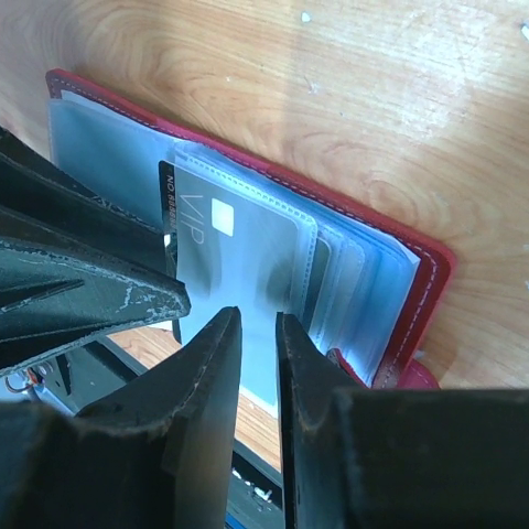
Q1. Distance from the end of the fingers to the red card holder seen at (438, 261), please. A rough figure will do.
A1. The fingertips are 6 cm from the red card holder seen at (438, 261).

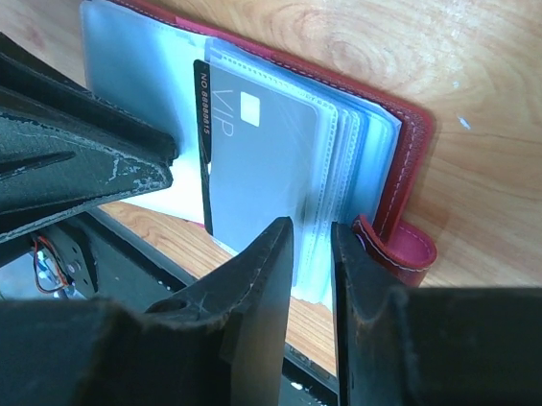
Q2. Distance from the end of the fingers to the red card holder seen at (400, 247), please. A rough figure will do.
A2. The fingertips are 3 cm from the red card holder seen at (400, 247).

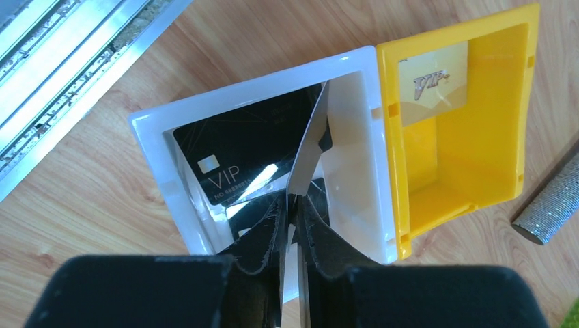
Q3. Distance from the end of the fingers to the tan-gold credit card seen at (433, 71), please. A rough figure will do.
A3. The fingertips are 15 cm from the tan-gold credit card seen at (433, 71).

